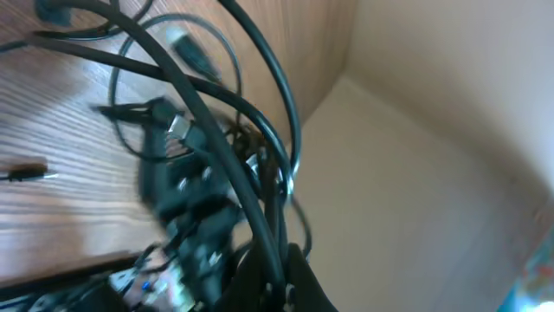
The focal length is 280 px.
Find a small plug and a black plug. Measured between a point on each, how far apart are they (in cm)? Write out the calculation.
Small plug: at (179, 38), depth ≈ 30.1 cm
Black plug: at (54, 16), depth ≈ 19.8 cm
Difference in the image plane ≈ 5.9 cm
Depth difference = 30.1 − 19.8 = 10.3 cm
Total distance = √(difference in the image plane² + depth difference²) = √(5.9² + 10.3²) = 11.9 cm
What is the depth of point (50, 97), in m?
0.230
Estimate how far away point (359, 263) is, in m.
0.889
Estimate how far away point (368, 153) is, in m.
0.947
